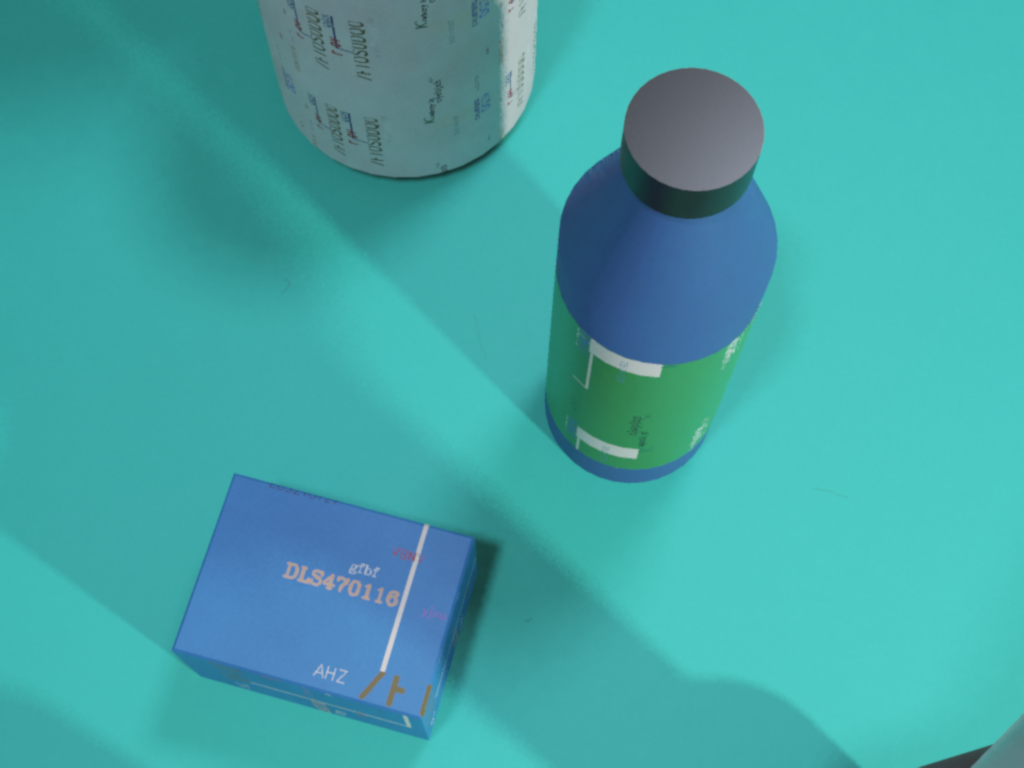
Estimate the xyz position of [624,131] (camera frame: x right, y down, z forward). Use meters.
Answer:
(0.024, -0.054, 0.318)

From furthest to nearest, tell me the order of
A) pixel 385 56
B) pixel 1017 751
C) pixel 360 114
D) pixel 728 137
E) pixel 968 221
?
pixel 968 221 > pixel 360 114 > pixel 385 56 > pixel 728 137 > pixel 1017 751

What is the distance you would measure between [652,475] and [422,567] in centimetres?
8.8

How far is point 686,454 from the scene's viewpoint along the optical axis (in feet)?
1.52

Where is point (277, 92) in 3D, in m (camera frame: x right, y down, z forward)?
(-0.082, -0.101, 0.520)

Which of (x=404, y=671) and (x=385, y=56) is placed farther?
(x=385, y=56)

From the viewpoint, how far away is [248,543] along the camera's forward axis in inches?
16.47

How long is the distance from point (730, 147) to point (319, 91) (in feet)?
0.61

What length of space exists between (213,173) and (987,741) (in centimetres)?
30.8

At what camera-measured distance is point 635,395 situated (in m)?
0.40

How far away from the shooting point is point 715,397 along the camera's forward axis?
16.59 inches

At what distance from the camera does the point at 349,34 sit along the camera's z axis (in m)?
0.42

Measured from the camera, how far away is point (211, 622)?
0.41 meters

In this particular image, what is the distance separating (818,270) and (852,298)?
15 millimetres

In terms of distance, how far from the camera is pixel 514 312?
0.49 metres

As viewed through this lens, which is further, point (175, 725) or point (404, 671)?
point (175, 725)

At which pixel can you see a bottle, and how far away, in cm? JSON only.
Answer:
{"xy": [658, 278], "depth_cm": 34.5}

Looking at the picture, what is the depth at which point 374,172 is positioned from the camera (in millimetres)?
501
